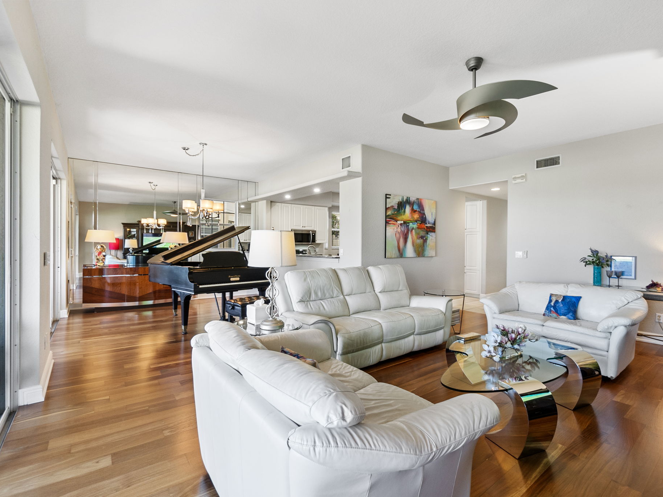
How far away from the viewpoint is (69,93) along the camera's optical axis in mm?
3417

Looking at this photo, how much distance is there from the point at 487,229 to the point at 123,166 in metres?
7.46

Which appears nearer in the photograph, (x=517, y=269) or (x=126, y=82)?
(x=126, y=82)

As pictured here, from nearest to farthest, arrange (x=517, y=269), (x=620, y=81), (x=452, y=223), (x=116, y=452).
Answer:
(x=116, y=452) → (x=620, y=81) → (x=517, y=269) → (x=452, y=223)

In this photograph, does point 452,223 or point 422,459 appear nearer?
point 422,459

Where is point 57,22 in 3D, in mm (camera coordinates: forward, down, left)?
(2367, -1531, 1853)

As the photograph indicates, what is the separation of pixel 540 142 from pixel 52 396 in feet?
20.3

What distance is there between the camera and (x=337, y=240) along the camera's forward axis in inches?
374

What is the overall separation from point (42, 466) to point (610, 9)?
4.27 metres

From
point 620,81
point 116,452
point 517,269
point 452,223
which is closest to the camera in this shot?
point 116,452

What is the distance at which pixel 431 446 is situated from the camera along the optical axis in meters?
1.04

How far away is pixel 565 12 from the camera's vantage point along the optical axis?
6.98 ft

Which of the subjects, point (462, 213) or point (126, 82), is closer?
point (126, 82)

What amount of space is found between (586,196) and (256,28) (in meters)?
4.76

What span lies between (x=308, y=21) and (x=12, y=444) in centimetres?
321

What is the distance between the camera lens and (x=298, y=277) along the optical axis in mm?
3559

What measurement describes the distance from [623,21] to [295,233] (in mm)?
6672

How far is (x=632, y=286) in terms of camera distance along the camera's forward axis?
4.19 metres

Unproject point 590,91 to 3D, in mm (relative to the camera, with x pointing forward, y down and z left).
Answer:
(3186, -1512, -2500)

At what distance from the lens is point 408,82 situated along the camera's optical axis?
10.2 ft

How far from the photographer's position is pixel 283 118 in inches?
157

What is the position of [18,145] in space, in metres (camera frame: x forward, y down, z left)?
(2.51, -0.74, 2.24)

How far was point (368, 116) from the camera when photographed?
3.92 m
